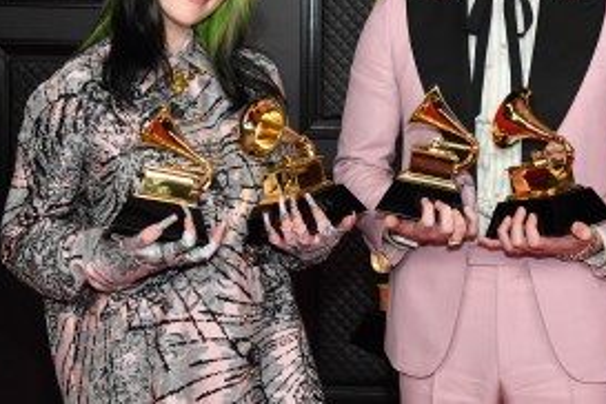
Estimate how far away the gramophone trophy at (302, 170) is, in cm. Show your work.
Edge pixels: (263, 98), (263, 243)
True span ≈ 24.8 cm
Apparent span = 243 - 98 = 145 px
Focal length ≈ 1470 px
Depth = focal length * true span / apparent span = 1470 * 24.8 / 145 = 251.4 cm
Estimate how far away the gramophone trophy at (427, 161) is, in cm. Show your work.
Edge pixels: (433, 87), (386, 215)
True span ≈ 23.2 cm
Apparent span = sqrt((433 - 386)^2 + (215 - 87)^2) = 136 px
Depth = focal length * true span / apparent span = 1470 * 23.2 / 136 = 250.8 cm
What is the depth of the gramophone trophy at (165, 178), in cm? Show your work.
Edge pixels: (162, 108), (162, 242)
True span ≈ 21.5 cm
Apparent span = 242 - 108 = 134 px
Depth = focal length * true span / apparent span = 1470 * 21.5 / 134 = 235.9 cm
